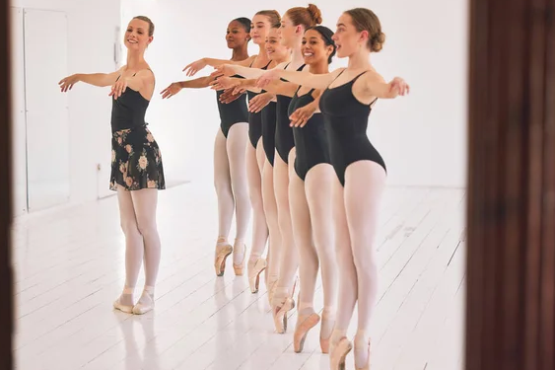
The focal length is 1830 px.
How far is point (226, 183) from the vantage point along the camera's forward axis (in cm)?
1237

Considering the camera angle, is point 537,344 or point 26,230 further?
point 26,230

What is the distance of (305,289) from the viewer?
8744mm

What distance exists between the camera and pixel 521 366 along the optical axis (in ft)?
8.78

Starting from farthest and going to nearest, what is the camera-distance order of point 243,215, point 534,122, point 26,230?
point 26,230 > point 243,215 > point 534,122

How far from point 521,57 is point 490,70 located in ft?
0.16

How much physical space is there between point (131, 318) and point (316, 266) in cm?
177

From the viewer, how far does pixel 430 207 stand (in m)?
18.6

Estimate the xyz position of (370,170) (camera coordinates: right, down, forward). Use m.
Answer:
(0.36, -0.06, 7.18)

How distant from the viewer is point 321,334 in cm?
866

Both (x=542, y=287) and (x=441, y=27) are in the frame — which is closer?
(x=542, y=287)

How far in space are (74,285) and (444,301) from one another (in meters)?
2.44

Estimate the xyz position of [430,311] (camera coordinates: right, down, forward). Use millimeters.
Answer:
(865, 714, 10374)

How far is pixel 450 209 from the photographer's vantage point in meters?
18.3

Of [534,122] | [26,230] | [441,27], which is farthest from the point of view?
[441,27]

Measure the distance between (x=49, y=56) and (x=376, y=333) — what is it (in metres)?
8.74

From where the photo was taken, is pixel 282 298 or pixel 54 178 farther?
pixel 54 178

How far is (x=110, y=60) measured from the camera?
64.5 ft

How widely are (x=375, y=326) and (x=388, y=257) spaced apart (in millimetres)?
3779

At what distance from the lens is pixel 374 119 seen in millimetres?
22068

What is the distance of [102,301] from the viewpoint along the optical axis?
428 inches

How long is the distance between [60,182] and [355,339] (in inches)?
430

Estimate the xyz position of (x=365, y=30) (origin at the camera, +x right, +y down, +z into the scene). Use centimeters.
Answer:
(36, -63, 749)
